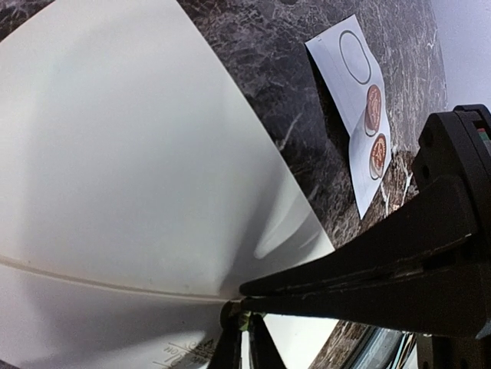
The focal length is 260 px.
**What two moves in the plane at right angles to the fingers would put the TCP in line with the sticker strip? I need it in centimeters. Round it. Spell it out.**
six centimetres right / eight centimetres up

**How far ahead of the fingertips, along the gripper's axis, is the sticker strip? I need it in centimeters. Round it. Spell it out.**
seven centimetres

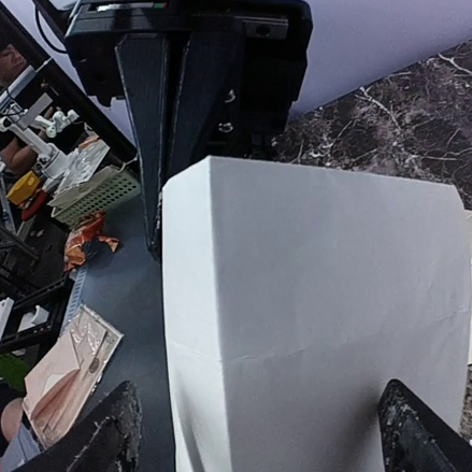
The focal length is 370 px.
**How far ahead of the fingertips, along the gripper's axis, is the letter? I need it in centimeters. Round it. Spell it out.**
one centimetre

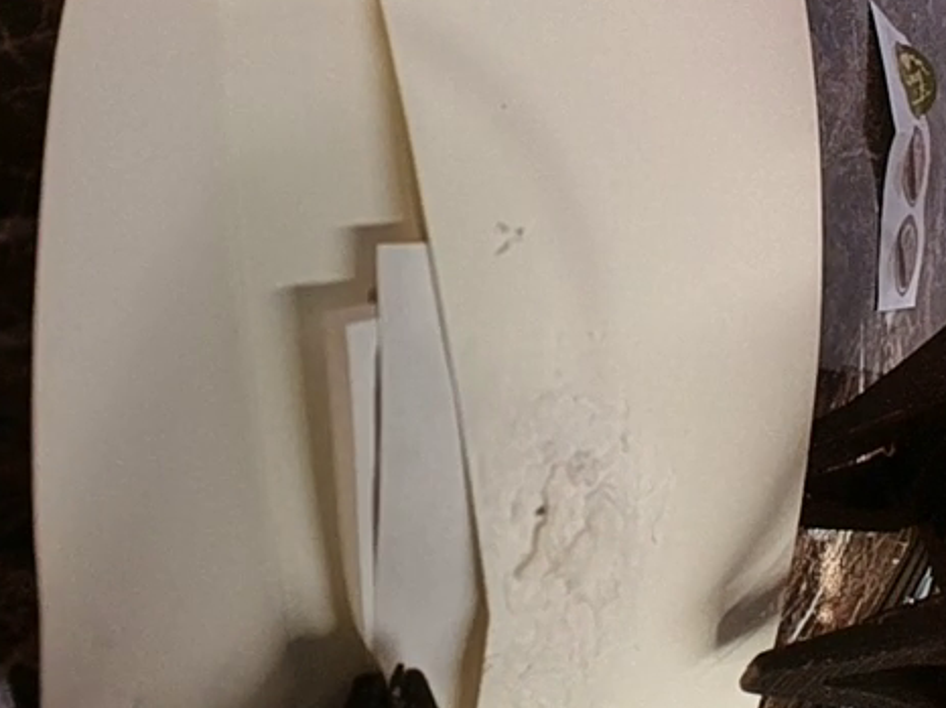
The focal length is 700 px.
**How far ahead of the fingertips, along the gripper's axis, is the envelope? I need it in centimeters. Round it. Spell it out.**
four centimetres

